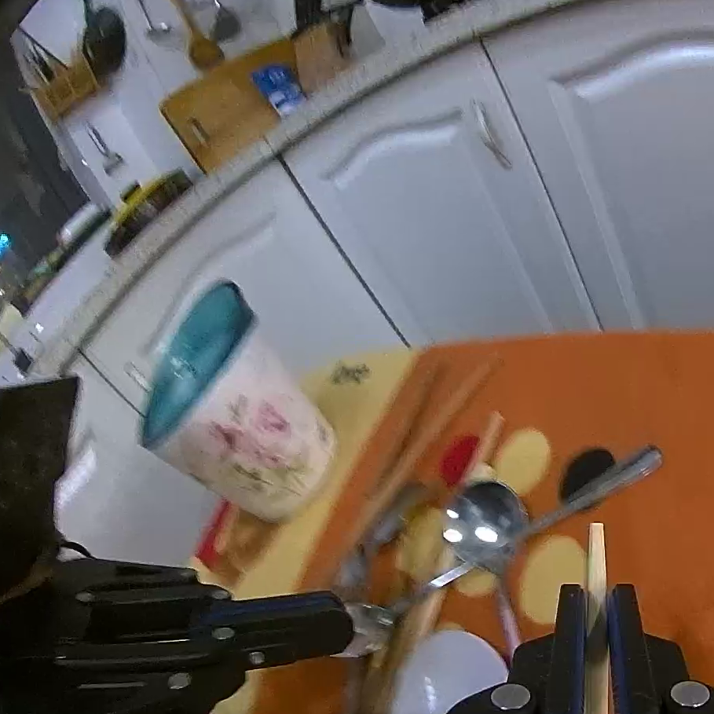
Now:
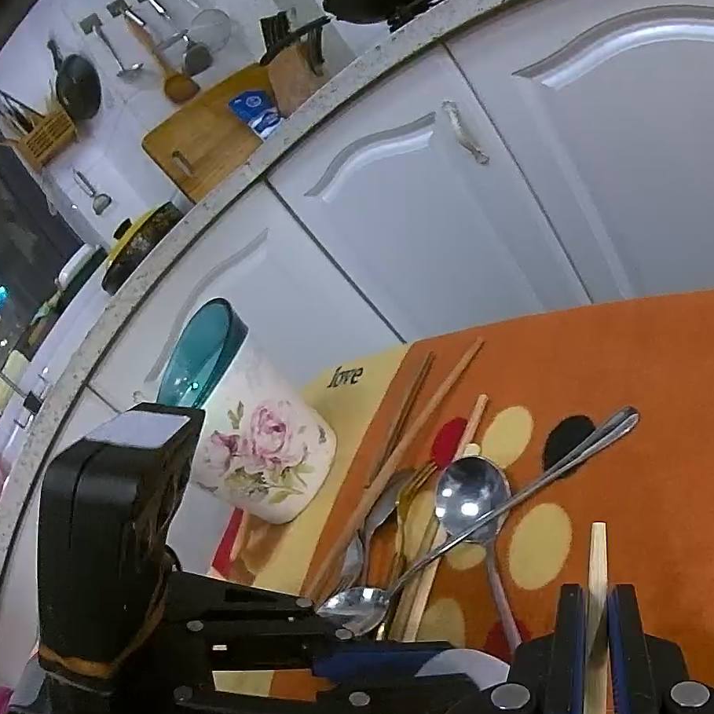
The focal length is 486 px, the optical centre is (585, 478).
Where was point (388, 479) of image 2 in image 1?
[394, 493]
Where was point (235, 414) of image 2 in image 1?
[236, 407]
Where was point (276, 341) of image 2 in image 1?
[280, 329]
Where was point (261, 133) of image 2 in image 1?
[281, 110]
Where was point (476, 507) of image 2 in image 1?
[489, 534]
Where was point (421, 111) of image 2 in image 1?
[448, 106]
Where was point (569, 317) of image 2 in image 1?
[591, 342]
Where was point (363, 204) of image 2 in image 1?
[377, 195]
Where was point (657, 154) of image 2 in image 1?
[682, 178]
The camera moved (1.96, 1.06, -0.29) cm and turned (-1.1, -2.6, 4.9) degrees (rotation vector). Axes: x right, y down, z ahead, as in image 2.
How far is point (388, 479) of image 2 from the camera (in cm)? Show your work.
In image 1: (394, 493)
Lens distortion: too large to triangulate
Estimated depth ≈ 26.4 cm
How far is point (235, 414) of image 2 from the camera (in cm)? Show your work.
In image 1: (236, 407)
Lens distortion: too large to triangulate
Estimated depth ≈ 24.1 cm
